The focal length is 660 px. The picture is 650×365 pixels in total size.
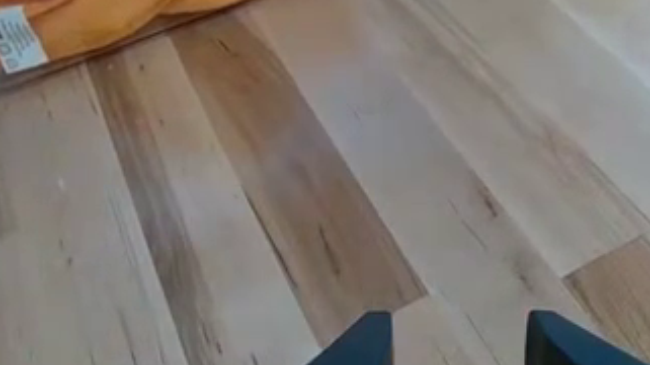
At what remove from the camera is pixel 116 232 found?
0.942 feet

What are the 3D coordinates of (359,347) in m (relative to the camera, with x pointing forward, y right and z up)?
(0.088, 0.005, -0.022)

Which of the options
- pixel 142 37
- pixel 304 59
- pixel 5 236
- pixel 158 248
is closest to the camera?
pixel 158 248

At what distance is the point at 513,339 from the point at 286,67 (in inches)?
7.05

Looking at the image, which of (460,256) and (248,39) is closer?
(460,256)

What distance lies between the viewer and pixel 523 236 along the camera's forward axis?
246 millimetres

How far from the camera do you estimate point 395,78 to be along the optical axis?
315mm

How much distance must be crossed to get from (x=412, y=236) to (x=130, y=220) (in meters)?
0.121

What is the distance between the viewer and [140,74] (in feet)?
1.154

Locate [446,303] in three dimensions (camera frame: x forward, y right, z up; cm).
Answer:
(23.5, 4.5, -4.4)

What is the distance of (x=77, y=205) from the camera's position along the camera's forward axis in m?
0.302

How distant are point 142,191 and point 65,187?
0.037 metres

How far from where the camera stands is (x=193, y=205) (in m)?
0.289

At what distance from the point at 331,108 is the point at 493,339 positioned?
0.449 ft

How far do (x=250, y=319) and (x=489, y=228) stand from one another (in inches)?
3.84

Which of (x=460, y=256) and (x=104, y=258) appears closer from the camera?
(x=460, y=256)

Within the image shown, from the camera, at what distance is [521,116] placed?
285 mm

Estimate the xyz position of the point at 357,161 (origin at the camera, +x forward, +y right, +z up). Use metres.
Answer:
(0.287, 0.015, 0.009)

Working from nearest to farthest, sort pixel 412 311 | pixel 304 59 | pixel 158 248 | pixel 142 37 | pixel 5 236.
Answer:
1. pixel 412 311
2. pixel 158 248
3. pixel 5 236
4. pixel 304 59
5. pixel 142 37

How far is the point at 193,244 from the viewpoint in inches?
10.83

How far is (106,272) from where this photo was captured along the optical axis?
27.5 centimetres

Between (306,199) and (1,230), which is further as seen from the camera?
(1,230)

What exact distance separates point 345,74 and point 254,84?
0.045m
